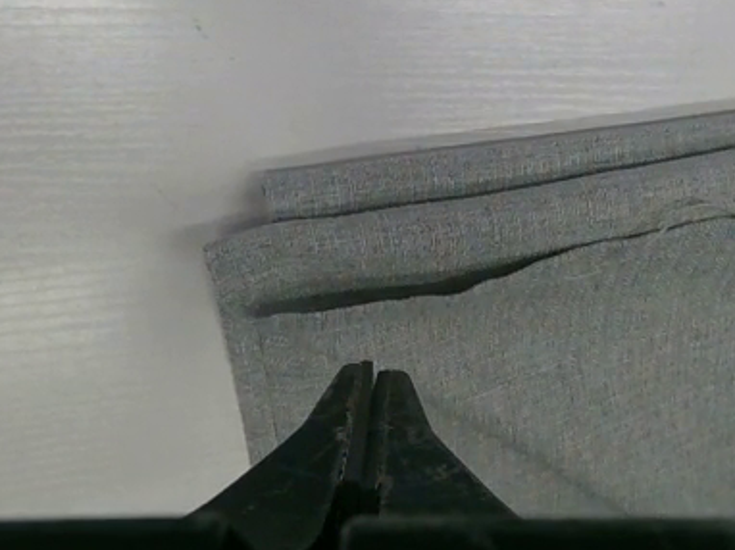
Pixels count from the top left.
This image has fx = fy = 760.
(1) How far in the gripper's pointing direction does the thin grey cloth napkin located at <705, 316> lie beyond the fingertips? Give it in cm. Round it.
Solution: About 7 cm along the axis.
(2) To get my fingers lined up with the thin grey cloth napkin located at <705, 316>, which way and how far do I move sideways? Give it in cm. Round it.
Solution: Probably 10 cm to the right.
